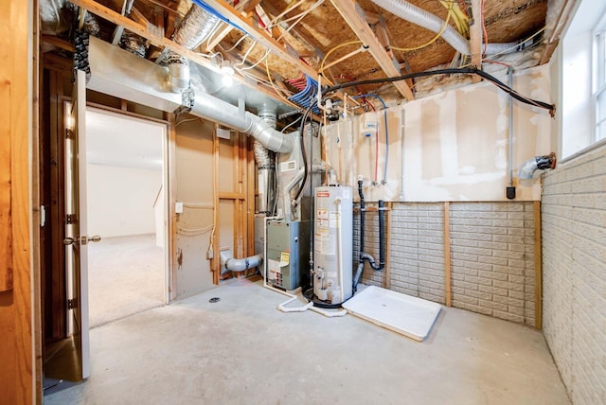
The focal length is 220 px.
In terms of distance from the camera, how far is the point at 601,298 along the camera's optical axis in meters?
1.02

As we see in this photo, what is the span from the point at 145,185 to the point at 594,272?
33.4ft

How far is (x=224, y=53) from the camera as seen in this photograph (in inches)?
84.3

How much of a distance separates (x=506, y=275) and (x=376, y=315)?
1286 mm

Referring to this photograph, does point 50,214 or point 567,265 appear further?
point 50,214

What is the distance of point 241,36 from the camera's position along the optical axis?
2104mm

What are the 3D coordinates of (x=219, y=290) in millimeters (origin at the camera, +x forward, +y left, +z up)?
(2930, 1103, -1166)

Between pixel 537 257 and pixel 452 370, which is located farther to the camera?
pixel 537 257

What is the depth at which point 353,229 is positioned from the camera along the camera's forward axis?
120 inches

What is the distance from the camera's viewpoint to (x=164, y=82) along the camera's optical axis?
6.75 feet

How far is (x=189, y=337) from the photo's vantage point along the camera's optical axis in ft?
6.28

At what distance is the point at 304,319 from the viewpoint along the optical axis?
2191mm

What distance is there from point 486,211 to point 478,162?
50cm

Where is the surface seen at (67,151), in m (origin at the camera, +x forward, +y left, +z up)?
(1.94, 2.05, 0.44)

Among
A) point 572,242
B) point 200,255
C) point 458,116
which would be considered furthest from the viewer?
point 200,255

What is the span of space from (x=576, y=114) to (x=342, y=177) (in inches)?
83.5

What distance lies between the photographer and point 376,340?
6.10 ft

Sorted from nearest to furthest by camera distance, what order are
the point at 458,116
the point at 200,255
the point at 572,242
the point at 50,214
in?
the point at 572,242, the point at 50,214, the point at 458,116, the point at 200,255

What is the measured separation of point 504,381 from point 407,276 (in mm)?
1262

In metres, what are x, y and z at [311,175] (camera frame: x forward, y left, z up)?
(2.96, -0.11, 0.36)

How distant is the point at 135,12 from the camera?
1.57 metres

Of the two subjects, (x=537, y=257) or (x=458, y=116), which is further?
(x=458, y=116)

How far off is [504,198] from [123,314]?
3.97 meters
